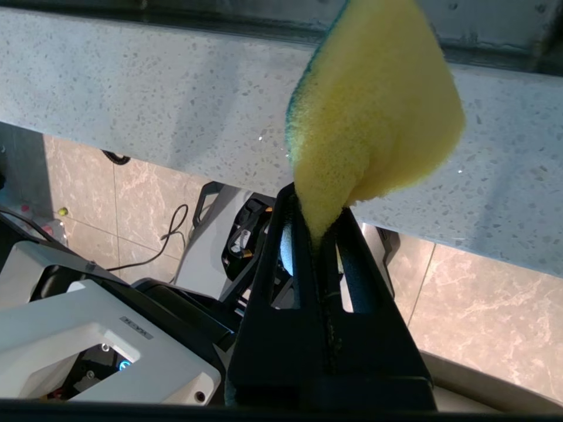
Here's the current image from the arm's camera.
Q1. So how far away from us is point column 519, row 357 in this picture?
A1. About 1124mm from the camera.

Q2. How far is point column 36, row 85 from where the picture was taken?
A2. Close to 322mm.

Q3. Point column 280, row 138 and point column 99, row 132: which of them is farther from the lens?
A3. Looks like point column 99, row 132.

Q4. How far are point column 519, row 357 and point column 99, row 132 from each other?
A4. Best guess: 1282mm.

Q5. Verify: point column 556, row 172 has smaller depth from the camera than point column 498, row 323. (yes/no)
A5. yes

